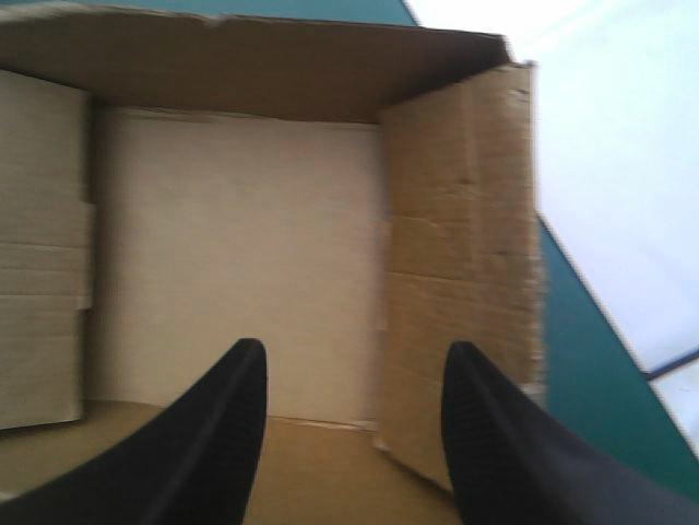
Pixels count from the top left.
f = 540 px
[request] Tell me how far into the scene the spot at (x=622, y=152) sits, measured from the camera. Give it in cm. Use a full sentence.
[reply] The z-distance from the camera to the spot at (x=622, y=152) is 31.3 cm.
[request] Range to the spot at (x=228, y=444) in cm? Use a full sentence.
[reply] The spot at (x=228, y=444) has a depth from the camera of 9.1 cm.
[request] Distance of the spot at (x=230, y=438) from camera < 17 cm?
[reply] Yes
